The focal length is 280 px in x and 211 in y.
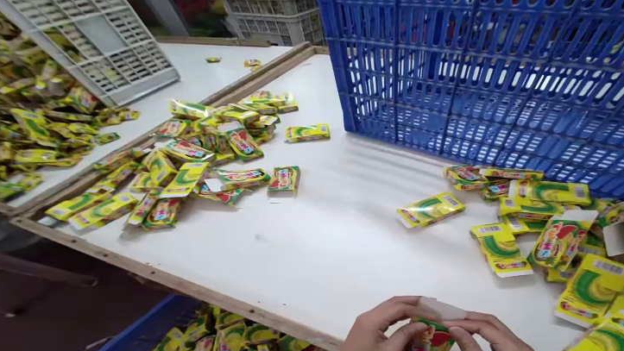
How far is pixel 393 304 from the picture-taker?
268 millimetres

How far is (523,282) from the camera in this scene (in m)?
0.327

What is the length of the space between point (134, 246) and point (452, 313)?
23.13 inches

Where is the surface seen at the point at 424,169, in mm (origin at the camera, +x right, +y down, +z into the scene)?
(243, -20, 577)

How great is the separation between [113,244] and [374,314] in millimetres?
553

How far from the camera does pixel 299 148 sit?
72.5 centimetres

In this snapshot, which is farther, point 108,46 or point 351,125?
point 108,46

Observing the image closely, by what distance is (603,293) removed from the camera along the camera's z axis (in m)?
0.264

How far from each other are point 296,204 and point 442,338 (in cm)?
40.6

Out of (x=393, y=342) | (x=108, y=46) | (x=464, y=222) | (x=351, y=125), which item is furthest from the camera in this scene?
(x=108, y=46)

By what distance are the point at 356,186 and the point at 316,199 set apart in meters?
0.091

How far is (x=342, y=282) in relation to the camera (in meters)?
0.405

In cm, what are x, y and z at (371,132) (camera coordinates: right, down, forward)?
(14.7, -13.3, 69.0)

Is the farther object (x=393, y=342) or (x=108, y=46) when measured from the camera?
(x=108, y=46)

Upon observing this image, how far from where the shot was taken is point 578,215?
0.325 meters

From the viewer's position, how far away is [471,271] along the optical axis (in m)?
0.364

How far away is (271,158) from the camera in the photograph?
0.713 m

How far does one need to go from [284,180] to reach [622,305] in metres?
0.605

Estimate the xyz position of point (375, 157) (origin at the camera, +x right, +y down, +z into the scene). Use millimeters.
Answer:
(146, -53, 635)

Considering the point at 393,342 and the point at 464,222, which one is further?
the point at 464,222

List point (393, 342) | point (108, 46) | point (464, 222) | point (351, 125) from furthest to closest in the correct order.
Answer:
point (108, 46) > point (351, 125) > point (464, 222) > point (393, 342)

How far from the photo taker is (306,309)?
37.4cm

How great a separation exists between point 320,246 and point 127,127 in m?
0.837
